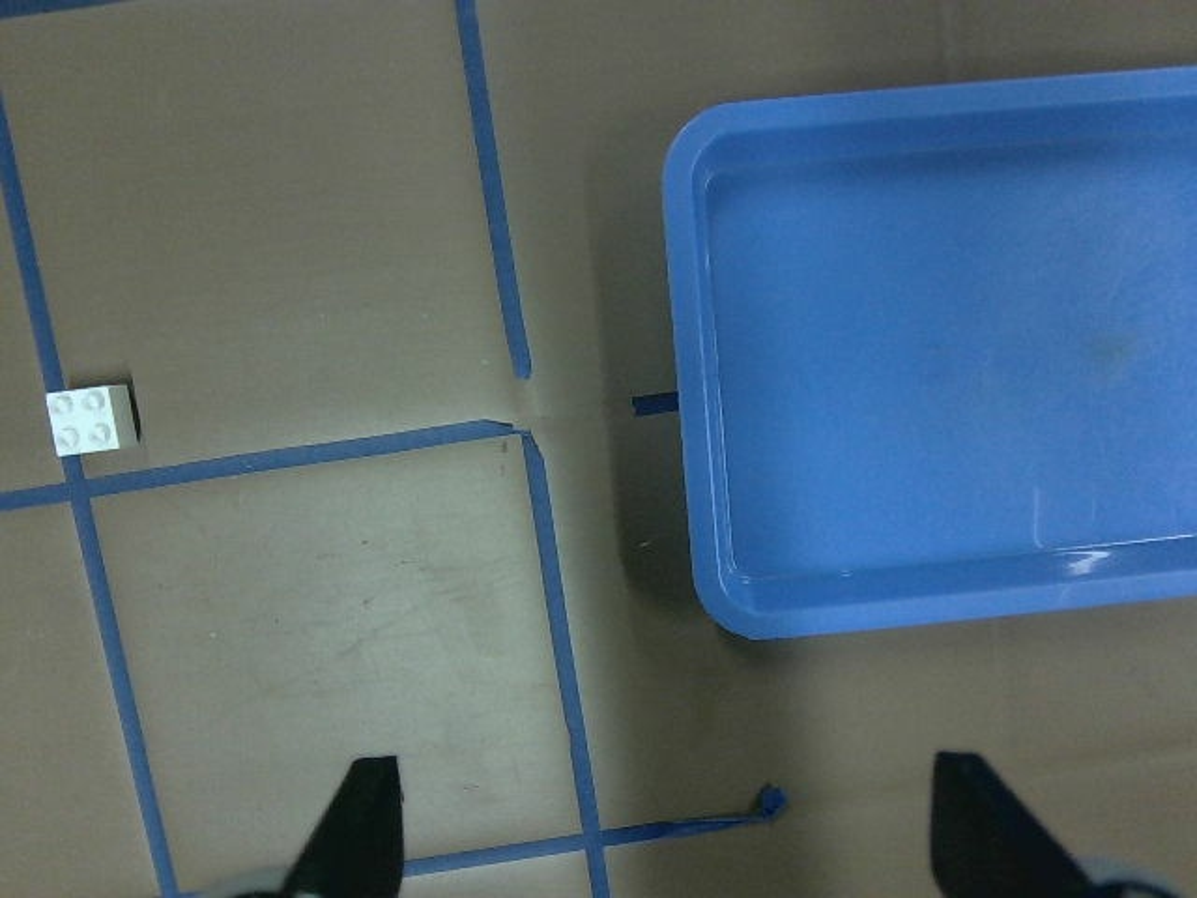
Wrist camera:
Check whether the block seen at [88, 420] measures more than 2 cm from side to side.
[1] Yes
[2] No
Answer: [1] Yes
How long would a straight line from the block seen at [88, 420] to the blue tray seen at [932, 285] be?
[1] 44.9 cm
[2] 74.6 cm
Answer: [1] 44.9 cm
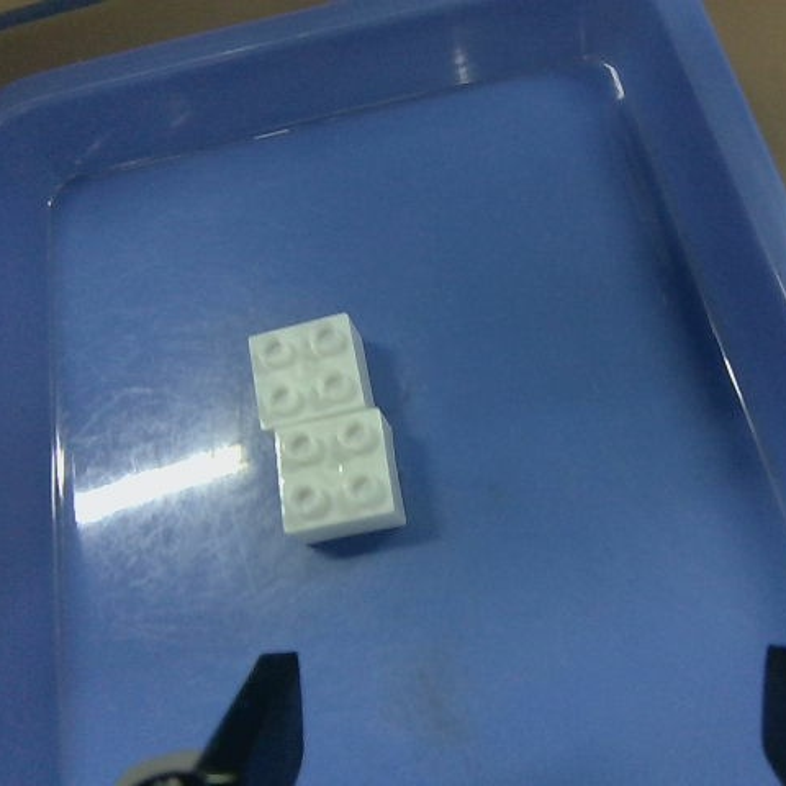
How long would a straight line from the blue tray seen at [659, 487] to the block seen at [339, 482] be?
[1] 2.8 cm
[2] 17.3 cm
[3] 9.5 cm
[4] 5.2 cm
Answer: [3] 9.5 cm
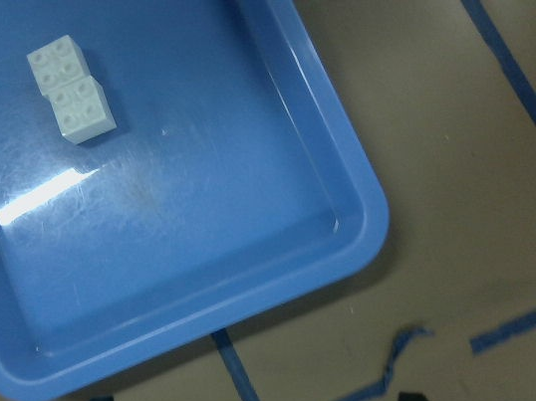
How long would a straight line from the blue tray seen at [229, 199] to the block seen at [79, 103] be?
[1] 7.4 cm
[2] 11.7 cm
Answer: [2] 11.7 cm
